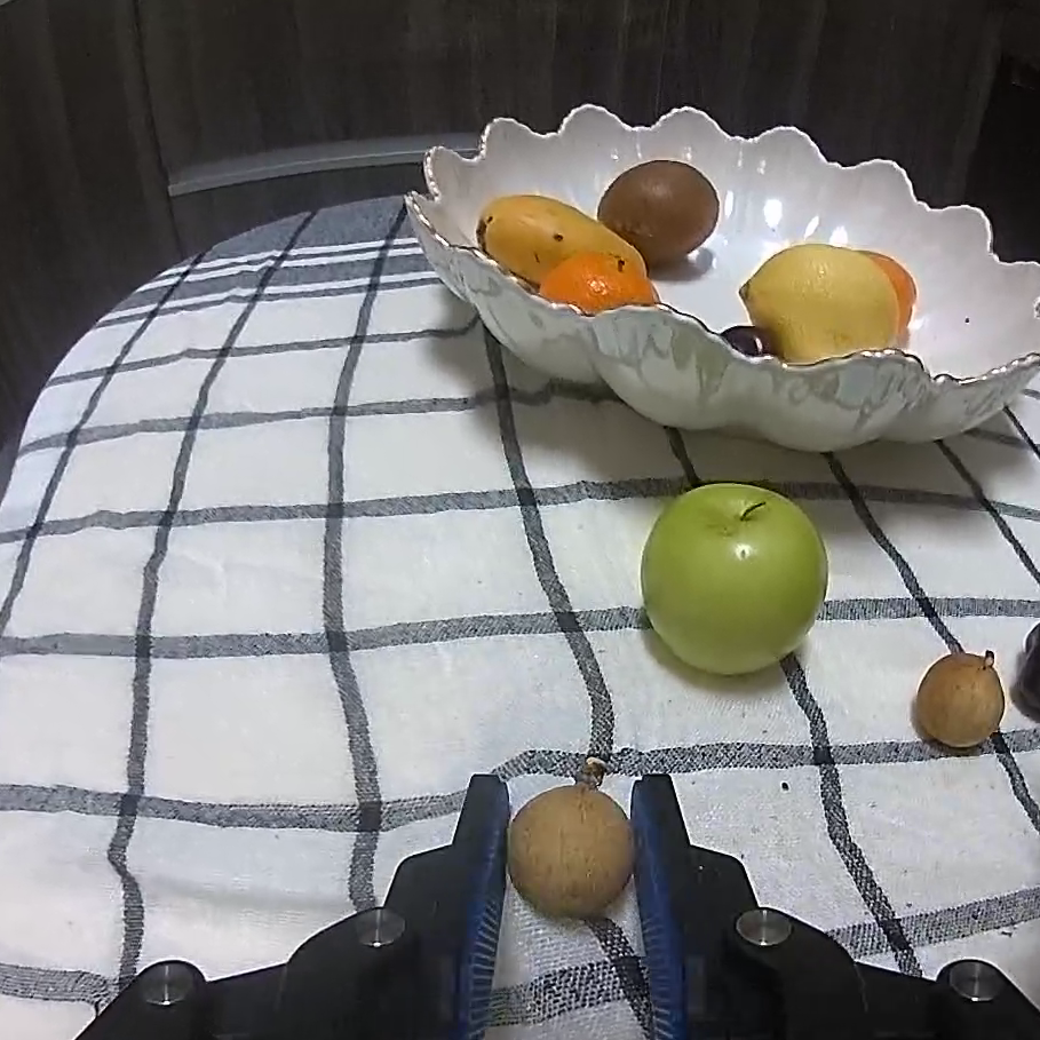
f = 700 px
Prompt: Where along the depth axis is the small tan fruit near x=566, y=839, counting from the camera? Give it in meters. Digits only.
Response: 0.113

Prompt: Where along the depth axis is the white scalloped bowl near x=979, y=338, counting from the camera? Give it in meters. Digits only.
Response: 0.269

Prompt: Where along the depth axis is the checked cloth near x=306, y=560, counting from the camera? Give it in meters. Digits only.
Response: 0.203

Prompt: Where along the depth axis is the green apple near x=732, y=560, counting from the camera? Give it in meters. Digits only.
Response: 0.160

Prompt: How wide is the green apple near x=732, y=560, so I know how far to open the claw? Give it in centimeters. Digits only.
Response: 4.6

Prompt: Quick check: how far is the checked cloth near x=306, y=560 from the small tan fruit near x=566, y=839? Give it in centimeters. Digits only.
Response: 13.2

